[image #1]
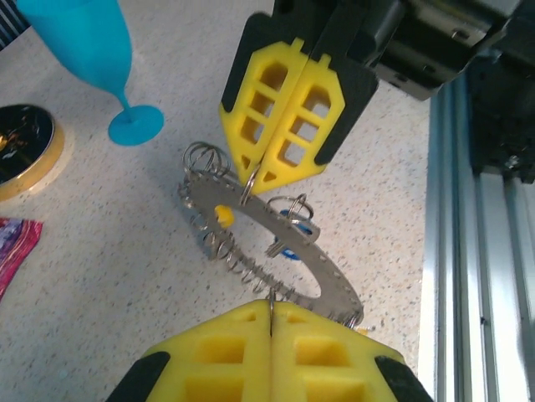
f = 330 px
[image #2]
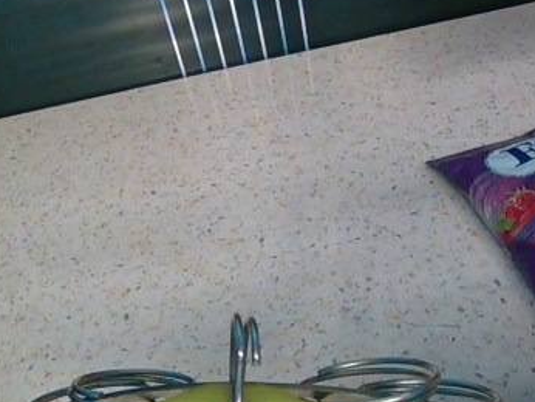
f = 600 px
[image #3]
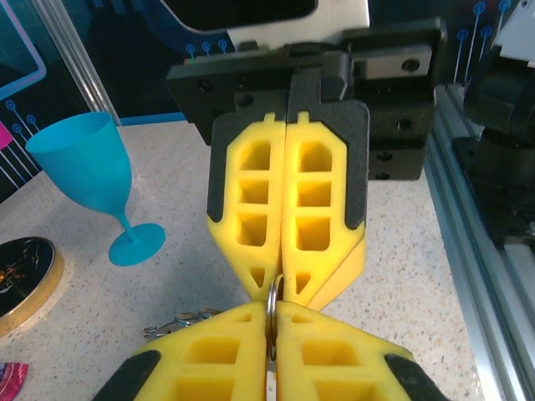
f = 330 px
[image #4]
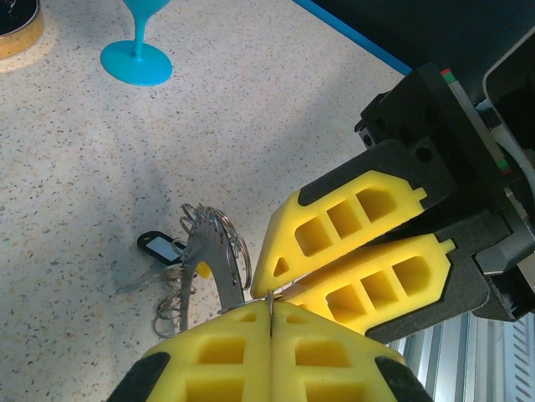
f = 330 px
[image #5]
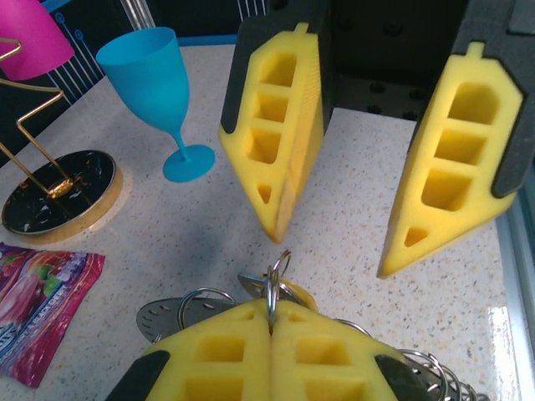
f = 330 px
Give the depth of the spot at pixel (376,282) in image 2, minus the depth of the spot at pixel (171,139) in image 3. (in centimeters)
-30.4 cm
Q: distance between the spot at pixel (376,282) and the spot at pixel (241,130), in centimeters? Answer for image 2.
Around 17.3 cm
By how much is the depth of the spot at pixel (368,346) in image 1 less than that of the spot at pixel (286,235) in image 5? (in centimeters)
27.9 cm
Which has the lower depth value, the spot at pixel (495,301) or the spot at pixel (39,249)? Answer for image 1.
The spot at pixel (495,301)
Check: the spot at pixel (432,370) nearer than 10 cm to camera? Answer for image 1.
No
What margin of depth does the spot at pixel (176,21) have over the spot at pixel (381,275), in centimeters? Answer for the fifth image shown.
Around 67.4 cm
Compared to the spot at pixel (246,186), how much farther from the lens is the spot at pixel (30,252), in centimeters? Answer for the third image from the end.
Around 30.8 cm
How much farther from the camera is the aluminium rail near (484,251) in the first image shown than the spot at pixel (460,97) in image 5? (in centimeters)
21.4 cm
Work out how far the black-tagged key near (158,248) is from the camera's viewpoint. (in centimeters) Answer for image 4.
Around 25.9 cm
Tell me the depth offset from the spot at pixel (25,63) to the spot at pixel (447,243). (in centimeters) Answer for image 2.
Around -15.4 cm
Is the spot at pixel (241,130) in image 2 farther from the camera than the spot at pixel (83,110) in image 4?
Yes
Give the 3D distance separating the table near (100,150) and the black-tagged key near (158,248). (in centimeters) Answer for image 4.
Around 10.7 cm
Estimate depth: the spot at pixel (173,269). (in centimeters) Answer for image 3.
Around 37.7 cm
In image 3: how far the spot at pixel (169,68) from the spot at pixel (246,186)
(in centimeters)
Around 70.5 cm
